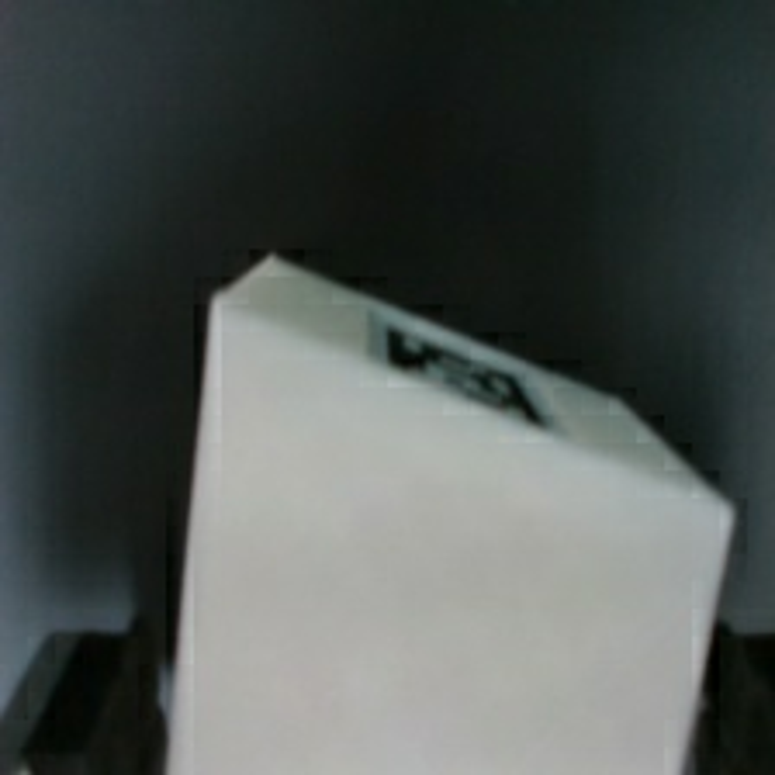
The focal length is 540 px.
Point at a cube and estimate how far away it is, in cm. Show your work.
Location: (416, 520)
Edges: (192, 512), (723, 564)
Size in the image = √((723 - 192)² + (564 - 512)²) = 534 px
Actual size ≈ 6.1 cm
Distance from the camera = focal length · actual size / size in the image = 540 · 6.1 / 534 = 6.2 cm
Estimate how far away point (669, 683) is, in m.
0.065
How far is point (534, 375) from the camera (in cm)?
8.7
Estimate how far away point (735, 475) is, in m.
0.094
